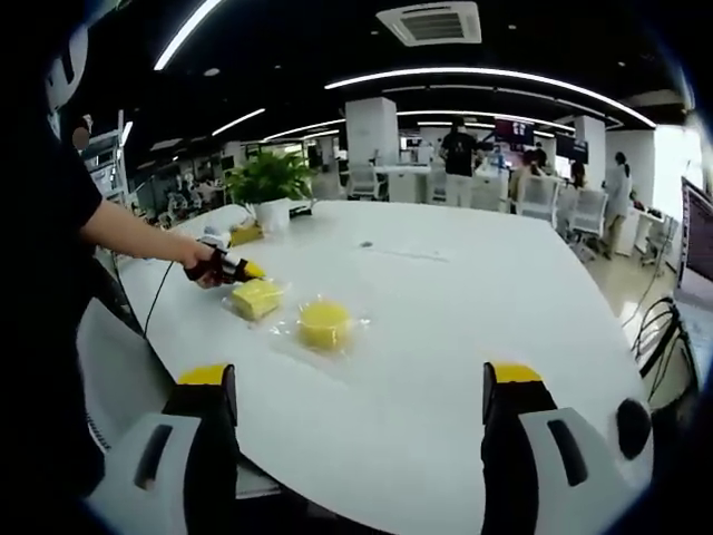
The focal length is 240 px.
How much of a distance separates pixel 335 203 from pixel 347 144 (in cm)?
473.8

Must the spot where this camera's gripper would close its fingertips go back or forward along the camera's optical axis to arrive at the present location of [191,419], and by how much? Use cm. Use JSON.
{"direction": "back", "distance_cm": 7.5}

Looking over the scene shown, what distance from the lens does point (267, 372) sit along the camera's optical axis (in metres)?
0.301

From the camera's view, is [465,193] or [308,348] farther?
[465,193]

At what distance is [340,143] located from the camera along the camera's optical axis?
5.200 metres

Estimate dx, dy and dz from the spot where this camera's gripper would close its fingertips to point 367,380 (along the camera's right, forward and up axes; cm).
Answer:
(0.0, 15.7, -9.9)

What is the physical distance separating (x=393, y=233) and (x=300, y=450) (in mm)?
687

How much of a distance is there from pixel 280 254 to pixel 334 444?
583 mm

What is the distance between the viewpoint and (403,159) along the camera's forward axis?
5.321 meters

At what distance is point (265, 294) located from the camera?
41.9 cm

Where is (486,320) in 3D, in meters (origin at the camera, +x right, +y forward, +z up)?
(0.223, 0.359, -0.099)

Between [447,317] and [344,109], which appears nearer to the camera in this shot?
[447,317]

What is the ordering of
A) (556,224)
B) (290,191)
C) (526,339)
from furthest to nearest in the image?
(556,224) > (290,191) > (526,339)

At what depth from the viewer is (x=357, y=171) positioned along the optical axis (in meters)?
3.514

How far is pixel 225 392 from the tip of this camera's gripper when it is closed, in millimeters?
84

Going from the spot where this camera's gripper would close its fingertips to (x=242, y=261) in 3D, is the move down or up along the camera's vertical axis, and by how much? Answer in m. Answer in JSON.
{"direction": "up", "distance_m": 0.060}

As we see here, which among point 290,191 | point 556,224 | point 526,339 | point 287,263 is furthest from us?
point 556,224

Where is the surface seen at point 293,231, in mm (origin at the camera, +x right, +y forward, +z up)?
(-255, 899, 127)

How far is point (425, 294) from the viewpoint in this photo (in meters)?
0.449

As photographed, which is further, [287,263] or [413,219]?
[413,219]

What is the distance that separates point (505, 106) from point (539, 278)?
6586mm

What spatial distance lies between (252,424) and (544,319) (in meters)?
0.495

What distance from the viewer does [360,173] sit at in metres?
3.492

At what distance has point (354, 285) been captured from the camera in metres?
0.502

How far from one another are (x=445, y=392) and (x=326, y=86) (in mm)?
4793

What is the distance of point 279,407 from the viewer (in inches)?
9.75

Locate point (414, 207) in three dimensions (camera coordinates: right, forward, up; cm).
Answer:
(27.0, 108.1, 26.6)
